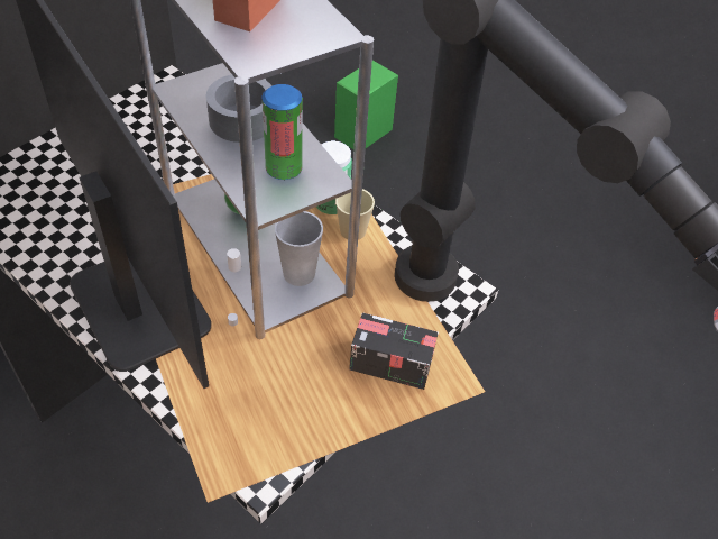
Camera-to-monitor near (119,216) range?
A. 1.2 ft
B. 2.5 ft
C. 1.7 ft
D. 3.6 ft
D.
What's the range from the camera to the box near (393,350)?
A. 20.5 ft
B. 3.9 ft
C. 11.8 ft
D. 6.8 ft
B.
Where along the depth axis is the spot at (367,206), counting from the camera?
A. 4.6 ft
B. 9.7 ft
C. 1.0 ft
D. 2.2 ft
A.
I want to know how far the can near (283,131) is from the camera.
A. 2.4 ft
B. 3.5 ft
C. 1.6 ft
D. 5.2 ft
B.
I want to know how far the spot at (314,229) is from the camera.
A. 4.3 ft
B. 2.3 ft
A.
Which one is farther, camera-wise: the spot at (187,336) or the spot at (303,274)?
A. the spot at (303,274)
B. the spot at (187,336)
A.
